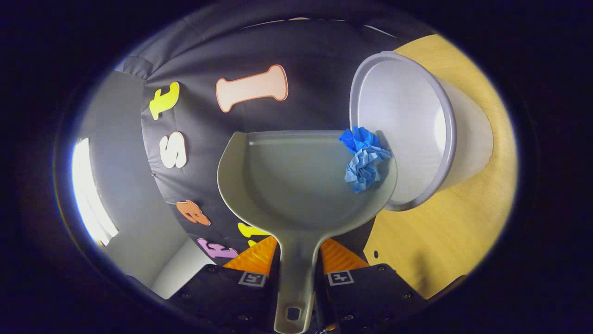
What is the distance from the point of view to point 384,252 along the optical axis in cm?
41.5

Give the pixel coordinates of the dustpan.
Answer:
(296, 185)

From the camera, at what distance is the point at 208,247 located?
754 mm

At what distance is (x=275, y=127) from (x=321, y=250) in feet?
1.66

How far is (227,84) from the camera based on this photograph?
44.0 centimetres

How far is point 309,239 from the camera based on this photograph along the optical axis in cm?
11.3

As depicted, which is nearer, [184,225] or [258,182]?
[258,182]

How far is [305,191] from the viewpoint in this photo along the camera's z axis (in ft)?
0.54

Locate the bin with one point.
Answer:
[444,138]

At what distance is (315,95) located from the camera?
48.6 cm

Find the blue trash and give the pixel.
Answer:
[363, 160]

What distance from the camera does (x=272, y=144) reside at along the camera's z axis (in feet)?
0.64

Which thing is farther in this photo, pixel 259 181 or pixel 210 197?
pixel 210 197

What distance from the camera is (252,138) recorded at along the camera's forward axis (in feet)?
0.66

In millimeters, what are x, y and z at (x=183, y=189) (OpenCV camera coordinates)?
(-590, 113, 593)

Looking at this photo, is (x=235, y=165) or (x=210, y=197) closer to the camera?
(x=235, y=165)

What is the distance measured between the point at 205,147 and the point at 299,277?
2.026ft

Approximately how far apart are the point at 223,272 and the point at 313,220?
109mm

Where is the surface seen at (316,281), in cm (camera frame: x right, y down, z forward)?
(1.2, 8.0, 6.8)

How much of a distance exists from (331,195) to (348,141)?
7.8 centimetres
